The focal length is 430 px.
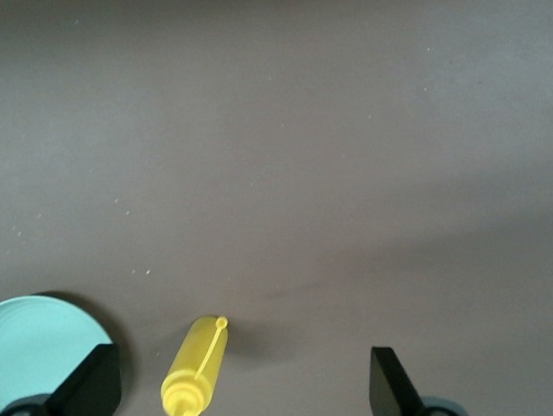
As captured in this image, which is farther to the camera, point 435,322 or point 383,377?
point 435,322

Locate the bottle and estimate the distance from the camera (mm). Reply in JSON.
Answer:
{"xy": [195, 370], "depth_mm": 404}

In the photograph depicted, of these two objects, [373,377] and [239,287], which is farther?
[239,287]

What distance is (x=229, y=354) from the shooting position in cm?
54.1

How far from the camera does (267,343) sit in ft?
1.769

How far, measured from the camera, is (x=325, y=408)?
0.550 metres

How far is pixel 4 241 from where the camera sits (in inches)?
20.61

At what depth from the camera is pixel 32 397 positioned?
54.4 cm

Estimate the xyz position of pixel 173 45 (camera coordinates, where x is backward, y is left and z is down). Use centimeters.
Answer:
(-49.2, 12.0, -18.9)

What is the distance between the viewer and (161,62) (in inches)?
19.48

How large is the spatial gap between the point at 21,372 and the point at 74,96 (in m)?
0.352

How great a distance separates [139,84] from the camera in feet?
1.635

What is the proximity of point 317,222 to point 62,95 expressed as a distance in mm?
340

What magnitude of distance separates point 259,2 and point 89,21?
0.199 metres

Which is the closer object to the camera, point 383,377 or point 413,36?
point 383,377

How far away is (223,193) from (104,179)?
0.145m

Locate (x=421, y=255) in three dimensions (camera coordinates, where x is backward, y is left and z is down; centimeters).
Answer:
(-52.3, -17.8, 5.8)

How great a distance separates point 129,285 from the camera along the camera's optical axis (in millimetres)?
530
